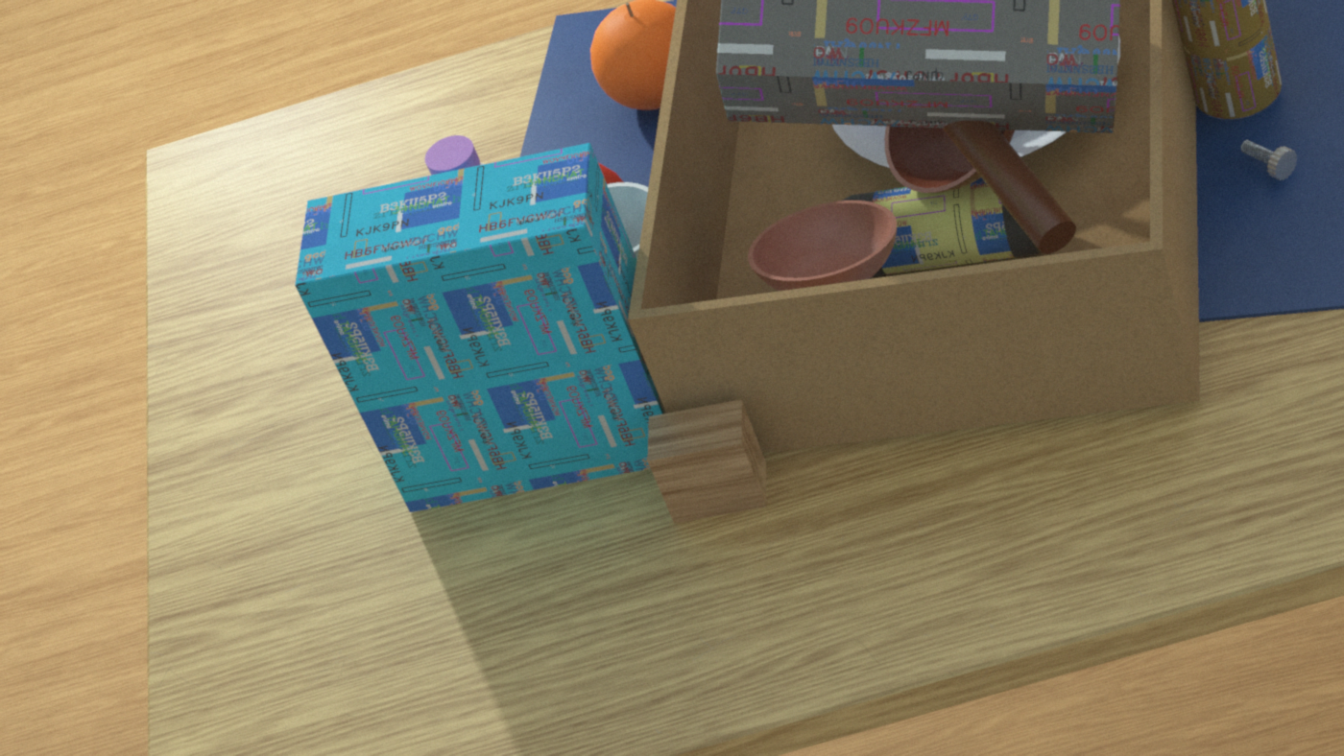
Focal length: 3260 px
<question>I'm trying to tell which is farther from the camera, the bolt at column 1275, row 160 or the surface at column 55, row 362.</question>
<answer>The surface at column 55, row 362.</answer>
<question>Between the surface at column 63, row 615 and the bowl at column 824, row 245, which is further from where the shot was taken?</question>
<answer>The surface at column 63, row 615.</answer>
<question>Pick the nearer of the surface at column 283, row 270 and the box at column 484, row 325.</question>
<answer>The box at column 484, row 325.</answer>
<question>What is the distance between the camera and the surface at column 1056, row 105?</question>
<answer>Roughly 184 centimeters.</answer>
